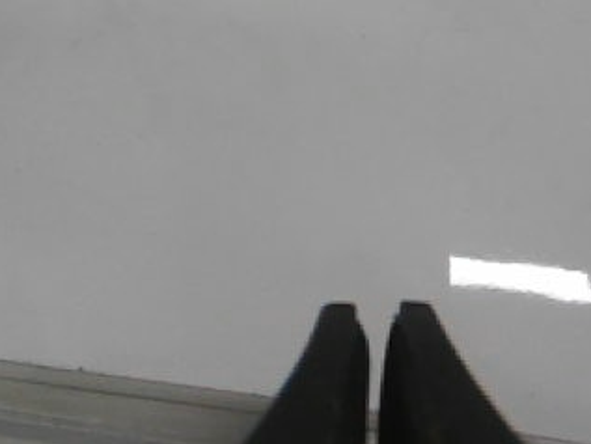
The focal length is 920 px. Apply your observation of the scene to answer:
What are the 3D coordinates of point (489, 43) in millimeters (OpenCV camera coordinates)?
(35, -32, 161)

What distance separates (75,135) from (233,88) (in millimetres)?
30

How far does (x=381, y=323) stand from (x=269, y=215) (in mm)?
63

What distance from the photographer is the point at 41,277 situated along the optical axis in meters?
0.173

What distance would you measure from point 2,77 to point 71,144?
0.058ft

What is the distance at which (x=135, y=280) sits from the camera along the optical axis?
170mm

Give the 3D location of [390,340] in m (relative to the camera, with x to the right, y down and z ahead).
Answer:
(0.011, 0.013, 0.105)

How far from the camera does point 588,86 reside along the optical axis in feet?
0.524

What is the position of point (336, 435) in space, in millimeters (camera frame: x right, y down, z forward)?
(4, 19, 85)

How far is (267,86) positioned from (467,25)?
3.8 centimetres

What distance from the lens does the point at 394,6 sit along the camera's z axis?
0.535 feet

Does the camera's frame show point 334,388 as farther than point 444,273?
No

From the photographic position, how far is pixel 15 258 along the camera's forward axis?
174 mm

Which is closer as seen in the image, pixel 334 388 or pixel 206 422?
pixel 334 388

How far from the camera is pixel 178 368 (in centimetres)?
17.1

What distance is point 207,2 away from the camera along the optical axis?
0.546 ft

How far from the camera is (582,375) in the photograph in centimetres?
16.3

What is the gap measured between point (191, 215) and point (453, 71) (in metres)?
0.054

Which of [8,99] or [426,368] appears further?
[8,99]

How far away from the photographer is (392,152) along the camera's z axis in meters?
0.164
